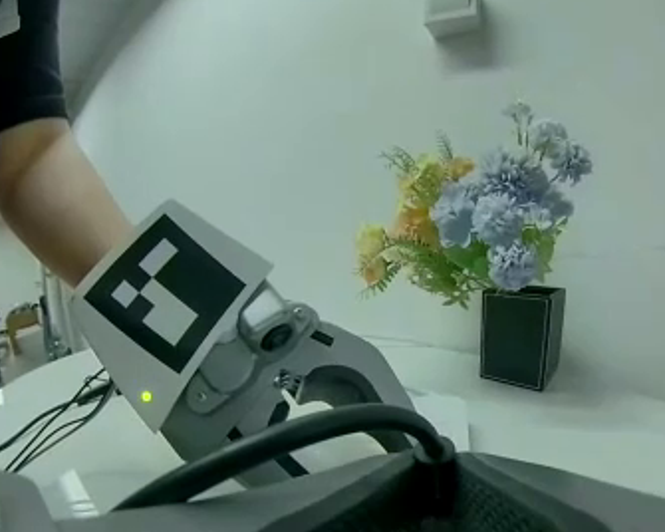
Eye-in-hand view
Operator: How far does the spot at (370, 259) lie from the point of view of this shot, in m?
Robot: 0.314 m
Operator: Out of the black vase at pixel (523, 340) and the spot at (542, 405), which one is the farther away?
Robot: The black vase at pixel (523, 340)
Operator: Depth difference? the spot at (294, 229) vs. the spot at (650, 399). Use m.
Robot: 0.482 m
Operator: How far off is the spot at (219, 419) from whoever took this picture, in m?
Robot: 0.149 m
